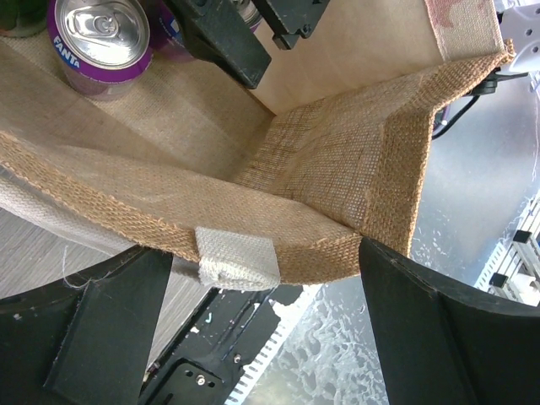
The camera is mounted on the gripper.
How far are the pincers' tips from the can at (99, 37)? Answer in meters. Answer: 0.171
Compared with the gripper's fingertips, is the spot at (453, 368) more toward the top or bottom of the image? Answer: bottom
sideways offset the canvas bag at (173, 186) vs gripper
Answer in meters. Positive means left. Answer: 0.048
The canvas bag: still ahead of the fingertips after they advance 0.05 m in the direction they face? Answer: no
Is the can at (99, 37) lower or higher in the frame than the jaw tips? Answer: higher
